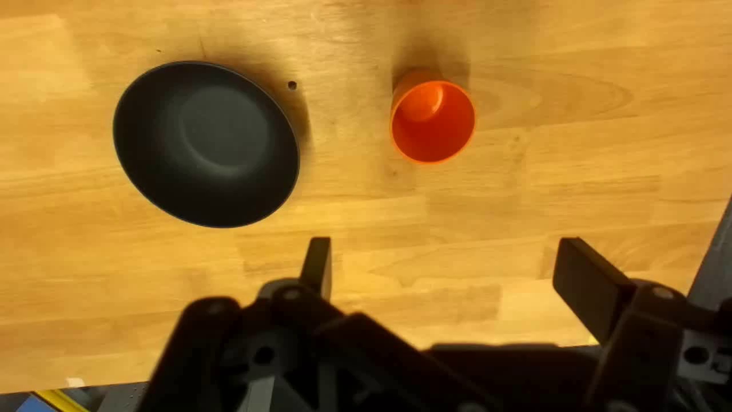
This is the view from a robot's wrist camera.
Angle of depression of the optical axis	58 deg
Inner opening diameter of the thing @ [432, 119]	0.071 m
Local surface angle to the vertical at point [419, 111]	83 deg
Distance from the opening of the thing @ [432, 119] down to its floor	0.078 m
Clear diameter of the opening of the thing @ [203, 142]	0.153 m
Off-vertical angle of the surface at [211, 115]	89 deg
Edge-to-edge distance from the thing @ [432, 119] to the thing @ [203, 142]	0.094 m
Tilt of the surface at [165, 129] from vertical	40 deg
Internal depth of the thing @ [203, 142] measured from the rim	0.059 m
